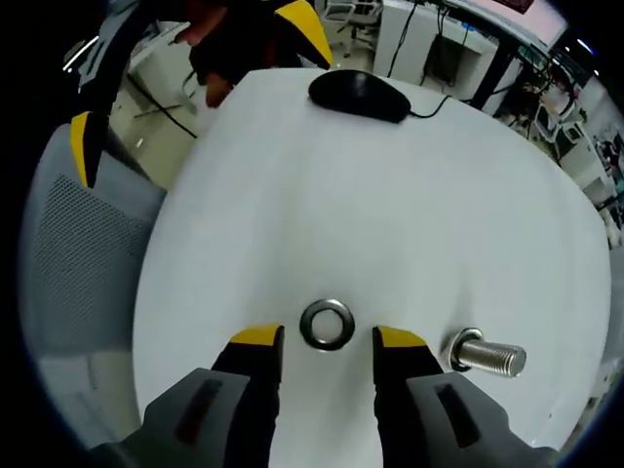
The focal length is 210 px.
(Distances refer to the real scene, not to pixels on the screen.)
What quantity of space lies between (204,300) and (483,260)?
0.227 m

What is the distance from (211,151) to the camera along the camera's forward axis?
177mm

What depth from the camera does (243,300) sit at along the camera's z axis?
5.24 inches

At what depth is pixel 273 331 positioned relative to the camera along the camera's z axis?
0.092 m

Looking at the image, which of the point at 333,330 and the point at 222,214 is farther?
the point at 222,214

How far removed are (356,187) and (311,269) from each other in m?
0.072

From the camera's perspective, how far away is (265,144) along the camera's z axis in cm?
17.4

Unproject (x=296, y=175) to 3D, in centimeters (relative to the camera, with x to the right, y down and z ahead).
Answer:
(-1.8, -5.0, 16.2)

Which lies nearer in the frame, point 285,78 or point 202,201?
point 202,201

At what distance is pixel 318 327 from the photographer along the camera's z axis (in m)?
0.127

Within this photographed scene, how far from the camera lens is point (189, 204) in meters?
0.159

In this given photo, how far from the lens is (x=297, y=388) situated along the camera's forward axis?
113 mm

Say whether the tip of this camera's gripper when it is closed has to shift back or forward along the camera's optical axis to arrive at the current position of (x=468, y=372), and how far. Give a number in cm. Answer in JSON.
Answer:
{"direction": "back", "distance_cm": 1.9}

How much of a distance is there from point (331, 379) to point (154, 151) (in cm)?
146.3

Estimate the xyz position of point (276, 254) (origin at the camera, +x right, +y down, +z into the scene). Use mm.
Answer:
(-30, 12, 142)

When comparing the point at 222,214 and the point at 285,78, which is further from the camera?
the point at 285,78

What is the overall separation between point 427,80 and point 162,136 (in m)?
2.130

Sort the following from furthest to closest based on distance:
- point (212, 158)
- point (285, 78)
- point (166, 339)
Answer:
point (285, 78) → point (212, 158) → point (166, 339)

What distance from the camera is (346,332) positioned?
12.3cm

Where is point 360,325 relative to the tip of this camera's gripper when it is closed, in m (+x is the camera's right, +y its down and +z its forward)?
(0.023, -0.004, 0.001)

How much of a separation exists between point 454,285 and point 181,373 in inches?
9.03

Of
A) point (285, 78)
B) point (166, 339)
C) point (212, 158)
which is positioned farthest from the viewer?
point (285, 78)

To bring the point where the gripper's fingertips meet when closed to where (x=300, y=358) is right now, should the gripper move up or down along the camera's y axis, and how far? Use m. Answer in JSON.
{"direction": "down", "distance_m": 0.018}

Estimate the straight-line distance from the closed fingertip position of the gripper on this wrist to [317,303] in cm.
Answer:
2.0

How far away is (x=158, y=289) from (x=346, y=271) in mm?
159

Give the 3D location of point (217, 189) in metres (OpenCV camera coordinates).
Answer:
(-0.088, -0.042, 0.161)

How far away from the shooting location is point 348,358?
119 millimetres
